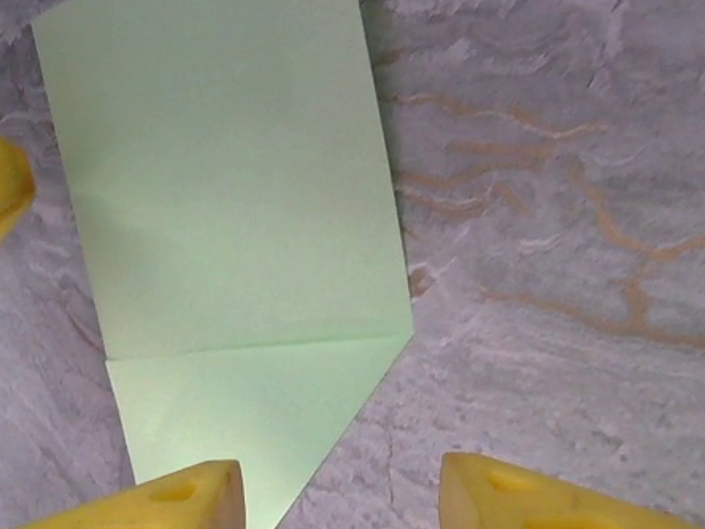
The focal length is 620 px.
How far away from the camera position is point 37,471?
9.81 inches

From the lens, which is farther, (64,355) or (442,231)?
(64,355)

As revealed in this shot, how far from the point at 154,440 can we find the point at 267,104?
0.111 metres

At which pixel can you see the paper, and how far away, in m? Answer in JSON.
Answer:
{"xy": [223, 188], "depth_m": 0.168}

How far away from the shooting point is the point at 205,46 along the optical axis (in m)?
0.165

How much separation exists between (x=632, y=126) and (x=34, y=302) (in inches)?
9.06

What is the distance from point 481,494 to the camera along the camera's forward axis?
0.255 ft

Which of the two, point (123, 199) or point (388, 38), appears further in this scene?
point (123, 199)

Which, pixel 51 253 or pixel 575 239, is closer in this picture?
pixel 575 239

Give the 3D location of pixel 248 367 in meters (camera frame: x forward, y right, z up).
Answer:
(0.171, -0.029, -0.028)

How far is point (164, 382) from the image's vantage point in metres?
0.190

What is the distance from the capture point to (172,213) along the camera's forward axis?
0.177m

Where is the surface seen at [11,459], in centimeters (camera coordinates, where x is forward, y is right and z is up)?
(26.3, -14.7, -8.4)

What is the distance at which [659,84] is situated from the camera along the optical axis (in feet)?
0.359

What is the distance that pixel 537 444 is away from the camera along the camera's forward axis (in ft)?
0.407

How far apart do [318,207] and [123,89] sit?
0.242ft

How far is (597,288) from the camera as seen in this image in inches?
4.59
